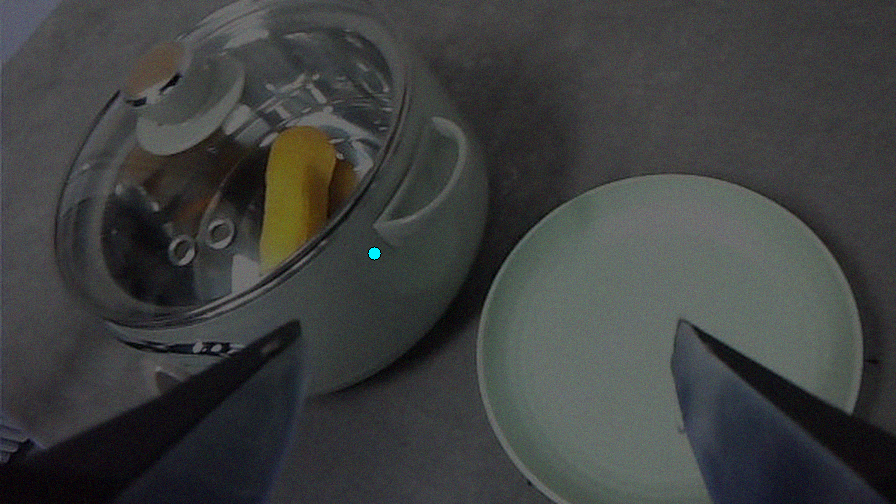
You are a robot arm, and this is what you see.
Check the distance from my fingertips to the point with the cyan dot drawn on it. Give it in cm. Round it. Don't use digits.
Twenty-three centimetres.

